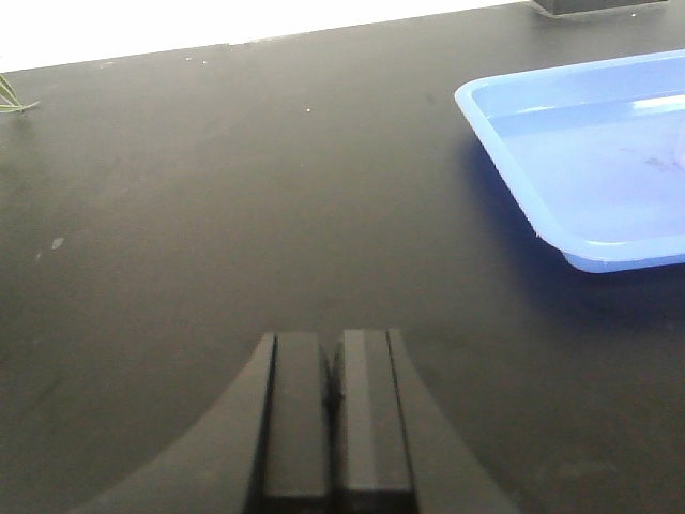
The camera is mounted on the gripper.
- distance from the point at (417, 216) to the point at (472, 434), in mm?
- 165 mm
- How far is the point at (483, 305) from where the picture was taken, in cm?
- 28.5 cm
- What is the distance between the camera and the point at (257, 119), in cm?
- 53.3 cm
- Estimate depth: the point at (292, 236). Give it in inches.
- 14.2 in
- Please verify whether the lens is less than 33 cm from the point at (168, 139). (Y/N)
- N
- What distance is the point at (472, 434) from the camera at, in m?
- 0.226 m
